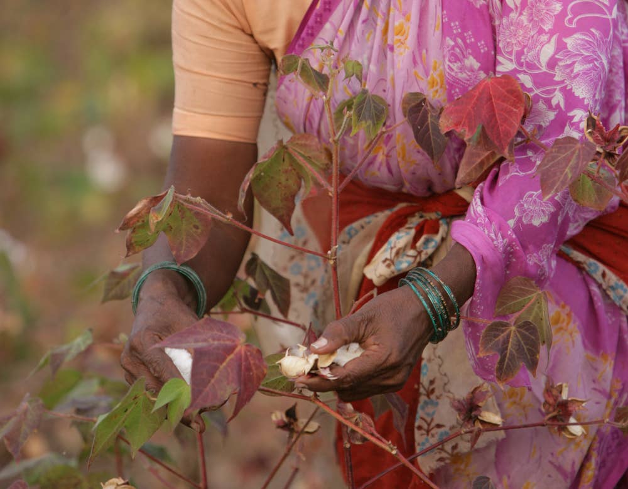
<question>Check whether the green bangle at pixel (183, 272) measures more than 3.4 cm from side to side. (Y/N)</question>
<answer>Y</answer>
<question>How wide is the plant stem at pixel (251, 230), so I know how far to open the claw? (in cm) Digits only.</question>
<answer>0.5</answer>
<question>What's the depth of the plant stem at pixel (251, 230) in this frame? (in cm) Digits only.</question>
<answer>114.9</answer>
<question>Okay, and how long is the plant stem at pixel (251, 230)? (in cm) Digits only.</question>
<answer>13.3</answer>
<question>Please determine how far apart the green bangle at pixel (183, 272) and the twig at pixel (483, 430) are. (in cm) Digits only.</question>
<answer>34.2</answer>
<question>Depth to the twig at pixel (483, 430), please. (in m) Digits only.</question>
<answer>1.231</answer>
